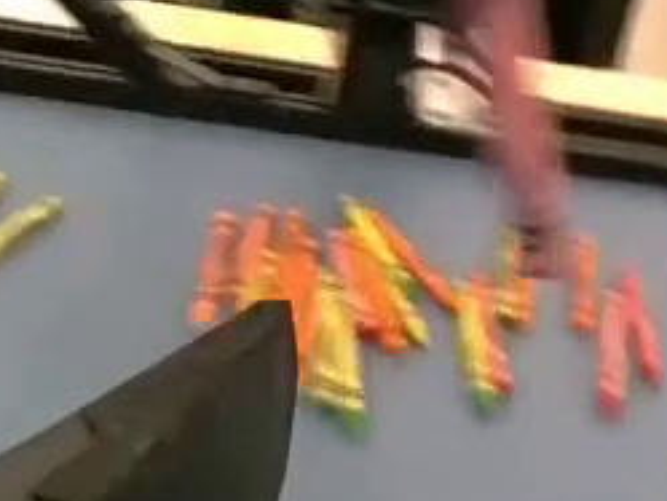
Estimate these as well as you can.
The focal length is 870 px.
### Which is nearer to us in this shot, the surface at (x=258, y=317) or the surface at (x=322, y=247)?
The surface at (x=258, y=317).

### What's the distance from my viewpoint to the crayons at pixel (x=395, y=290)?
0.439 meters.

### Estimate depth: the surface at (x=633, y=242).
0.508 meters.

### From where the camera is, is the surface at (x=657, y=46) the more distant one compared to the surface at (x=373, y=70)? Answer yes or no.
Yes.

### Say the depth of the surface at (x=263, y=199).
0.508 meters.

